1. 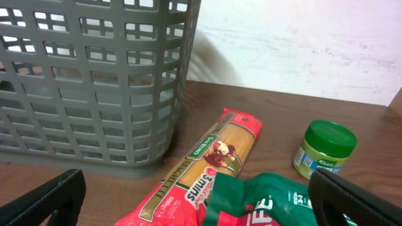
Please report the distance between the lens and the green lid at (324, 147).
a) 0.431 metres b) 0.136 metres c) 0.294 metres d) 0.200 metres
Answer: c
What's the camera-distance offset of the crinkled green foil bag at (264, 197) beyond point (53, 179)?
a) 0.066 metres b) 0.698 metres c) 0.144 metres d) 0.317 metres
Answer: c
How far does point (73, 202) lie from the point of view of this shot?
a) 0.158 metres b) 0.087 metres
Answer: b
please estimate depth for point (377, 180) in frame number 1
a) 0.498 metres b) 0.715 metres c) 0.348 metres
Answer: c
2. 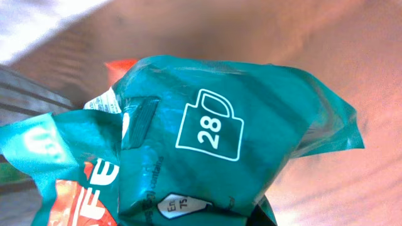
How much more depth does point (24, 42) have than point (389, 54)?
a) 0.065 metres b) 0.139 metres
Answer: b
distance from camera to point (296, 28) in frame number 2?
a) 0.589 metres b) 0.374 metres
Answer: b
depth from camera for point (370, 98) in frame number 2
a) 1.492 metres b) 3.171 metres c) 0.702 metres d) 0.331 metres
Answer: d
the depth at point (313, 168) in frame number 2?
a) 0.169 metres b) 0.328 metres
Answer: b
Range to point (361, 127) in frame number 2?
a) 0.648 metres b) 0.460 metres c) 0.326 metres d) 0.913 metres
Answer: c
